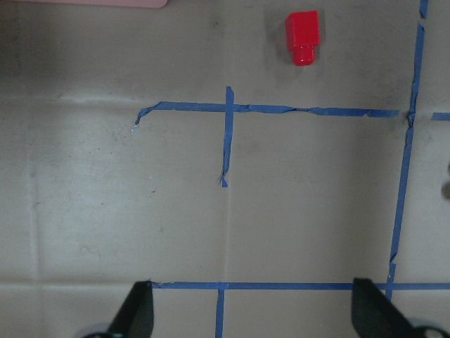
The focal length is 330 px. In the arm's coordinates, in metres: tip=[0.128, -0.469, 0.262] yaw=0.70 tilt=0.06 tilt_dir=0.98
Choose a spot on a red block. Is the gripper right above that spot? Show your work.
Red block: pixel (303, 37)
Spot straight below the gripper: (225, 193)
Gap right in the picture ≈ 0.093 m
Gap up in the picture ≈ 0.185 m
Picture right, in the arm's axes = (cos(yaw), sin(yaw)) = (cos(0.70), sin(0.70)) = (0.765, 0.644)
Picture up, in the arm's axes = (-sin(yaw), cos(yaw)) = (-0.644, 0.765)
Move = gap right * picture right + gap up * picture up = 0.093 * (0.765, 0.644) + 0.185 * (-0.644, 0.765) = (-0.048, 0.201) m
New position = tip + move = (0.128, -0.469) + (-0.048, 0.201) = (0.080, -0.268) m
Distance to move = sqrt((-0.048)^2 + 0.201^2) = 0.207 m
Lined up (within 0.02 m)? 0.207 >= 0.02, so no
